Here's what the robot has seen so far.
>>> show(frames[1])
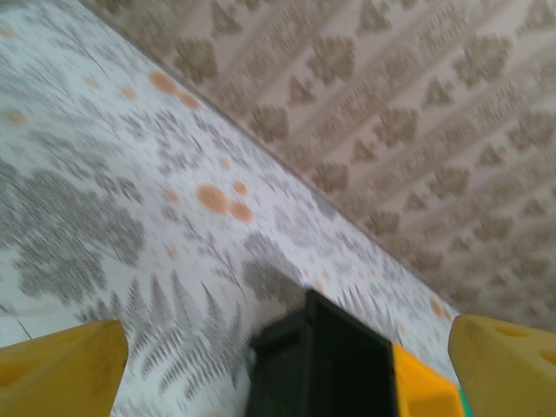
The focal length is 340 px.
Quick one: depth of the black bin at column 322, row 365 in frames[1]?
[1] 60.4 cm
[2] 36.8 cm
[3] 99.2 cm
[2] 36.8 cm
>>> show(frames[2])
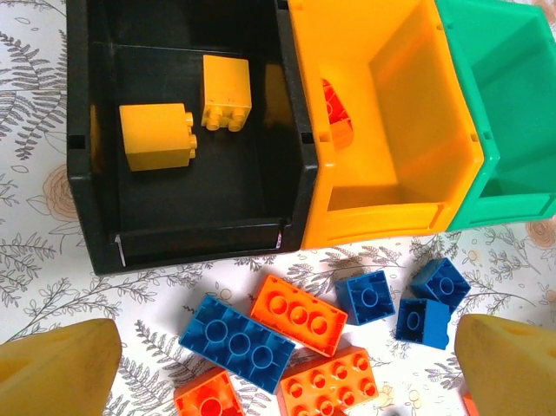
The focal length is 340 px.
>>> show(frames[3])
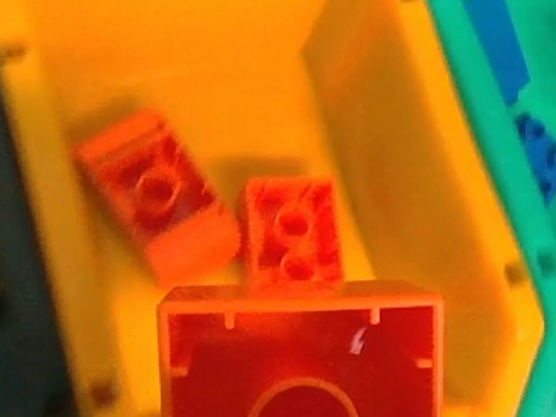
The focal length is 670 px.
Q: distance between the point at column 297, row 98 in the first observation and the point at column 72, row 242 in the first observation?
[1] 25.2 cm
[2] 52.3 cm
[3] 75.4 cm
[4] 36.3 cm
[4] 36.3 cm
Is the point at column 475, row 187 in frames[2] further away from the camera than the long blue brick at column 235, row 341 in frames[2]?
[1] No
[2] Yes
[2] Yes
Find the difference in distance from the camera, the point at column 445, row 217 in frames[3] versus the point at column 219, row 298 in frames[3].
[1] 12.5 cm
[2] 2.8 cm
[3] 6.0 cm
[1] 12.5 cm
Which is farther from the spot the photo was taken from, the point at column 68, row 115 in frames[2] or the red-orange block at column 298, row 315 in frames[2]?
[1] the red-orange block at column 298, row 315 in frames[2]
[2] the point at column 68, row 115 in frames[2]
[1] the red-orange block at column 298, row 315 in frames[2]
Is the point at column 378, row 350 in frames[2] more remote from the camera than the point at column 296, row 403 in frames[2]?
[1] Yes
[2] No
[1] Yes
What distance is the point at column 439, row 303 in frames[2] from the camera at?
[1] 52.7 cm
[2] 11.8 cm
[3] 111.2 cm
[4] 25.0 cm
[4] 25.0 cm
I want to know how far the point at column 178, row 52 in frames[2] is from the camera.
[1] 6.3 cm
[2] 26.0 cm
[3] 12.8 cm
[2] 26.0 cm
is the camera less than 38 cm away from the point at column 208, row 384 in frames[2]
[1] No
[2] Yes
[2] Yes
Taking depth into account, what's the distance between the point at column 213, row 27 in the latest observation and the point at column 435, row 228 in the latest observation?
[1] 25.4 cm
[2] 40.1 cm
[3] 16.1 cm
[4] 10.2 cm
[4] 10.2 cm
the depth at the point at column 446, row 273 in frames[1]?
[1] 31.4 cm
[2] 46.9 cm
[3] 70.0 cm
[3] 70.0 cm
